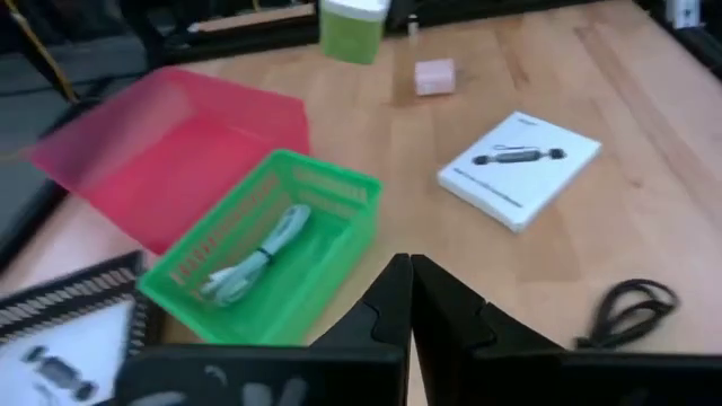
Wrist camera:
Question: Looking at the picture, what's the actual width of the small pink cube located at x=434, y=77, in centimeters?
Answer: 4.3 centimeters

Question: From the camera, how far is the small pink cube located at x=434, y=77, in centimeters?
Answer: 41.4 centimeters

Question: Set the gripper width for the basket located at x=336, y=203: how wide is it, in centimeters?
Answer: 15.1 centimeters

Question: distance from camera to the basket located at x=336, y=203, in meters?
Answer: 0.313 meters

